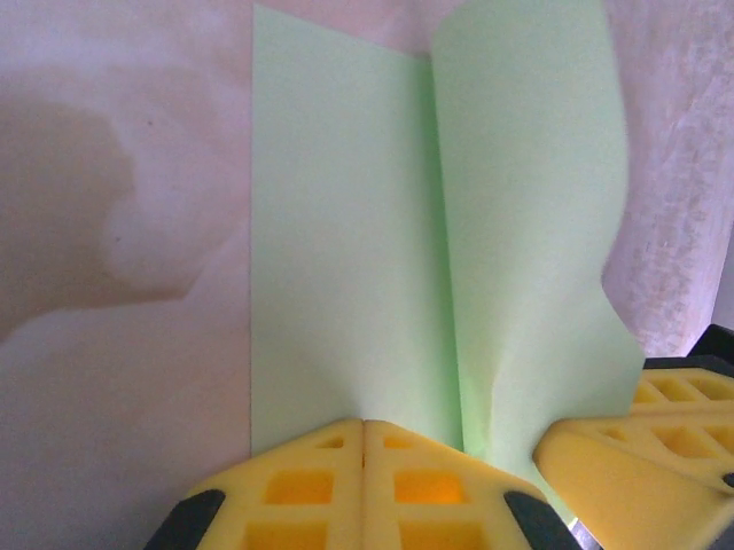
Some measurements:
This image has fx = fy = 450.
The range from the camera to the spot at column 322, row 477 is 7 centimeters.
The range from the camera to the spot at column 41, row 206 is 5 centimeters.
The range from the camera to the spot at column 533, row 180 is 8 centimeters.
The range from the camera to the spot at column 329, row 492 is 7 centimeters.
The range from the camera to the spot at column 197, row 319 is 6 centimeters.
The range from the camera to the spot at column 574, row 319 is 10 centimeters.
